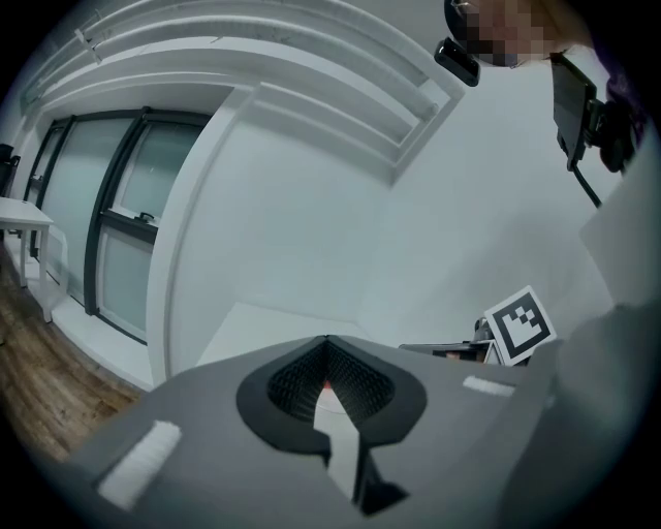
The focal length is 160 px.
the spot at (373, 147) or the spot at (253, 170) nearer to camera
spot at (253, 170)
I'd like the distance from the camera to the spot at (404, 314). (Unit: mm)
548
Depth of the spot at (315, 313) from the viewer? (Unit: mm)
762
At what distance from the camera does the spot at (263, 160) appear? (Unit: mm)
623
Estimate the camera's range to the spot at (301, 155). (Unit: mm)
677
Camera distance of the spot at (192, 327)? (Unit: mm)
565
